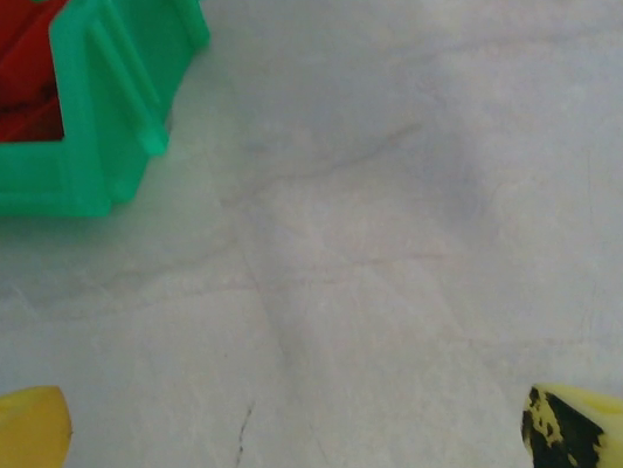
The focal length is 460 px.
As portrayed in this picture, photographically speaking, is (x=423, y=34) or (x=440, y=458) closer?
(x=440, y=458)

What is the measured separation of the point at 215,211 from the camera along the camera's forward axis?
0.649ft

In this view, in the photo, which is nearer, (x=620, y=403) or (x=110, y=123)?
(x=620, y=403)

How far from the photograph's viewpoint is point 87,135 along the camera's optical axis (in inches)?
6.49

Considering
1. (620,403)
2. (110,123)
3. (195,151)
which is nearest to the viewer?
(620,403)

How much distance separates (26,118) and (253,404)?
18.3cm

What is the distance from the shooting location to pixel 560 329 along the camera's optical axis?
0.146 m

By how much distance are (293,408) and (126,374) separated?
62 millimetres

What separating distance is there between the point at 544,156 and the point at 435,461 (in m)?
0.124

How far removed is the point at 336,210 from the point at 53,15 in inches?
7.06

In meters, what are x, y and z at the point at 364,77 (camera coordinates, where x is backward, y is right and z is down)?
(-0.234, 0.026, -0.079)

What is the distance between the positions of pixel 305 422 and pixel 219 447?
0.028 metres

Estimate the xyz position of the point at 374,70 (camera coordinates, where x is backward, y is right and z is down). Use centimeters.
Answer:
(-23.6, 3.2, -8.3)

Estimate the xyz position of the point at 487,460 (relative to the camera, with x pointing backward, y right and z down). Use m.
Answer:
(-0.128, 0.049, 0.062)

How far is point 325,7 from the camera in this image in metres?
0.280

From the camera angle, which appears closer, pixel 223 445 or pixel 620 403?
pixel 620 403

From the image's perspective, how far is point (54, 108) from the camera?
0.745ft

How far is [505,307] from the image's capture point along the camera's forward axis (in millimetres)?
153

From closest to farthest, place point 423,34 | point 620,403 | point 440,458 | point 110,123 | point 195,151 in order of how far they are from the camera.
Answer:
point 620,403
point 440,458
point 110,123
point 195,151
point 423,34

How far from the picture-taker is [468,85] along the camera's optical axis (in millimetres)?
217

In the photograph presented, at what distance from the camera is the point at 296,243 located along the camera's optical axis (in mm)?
181

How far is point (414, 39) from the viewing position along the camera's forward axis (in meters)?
0.246

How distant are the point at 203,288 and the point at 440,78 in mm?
148
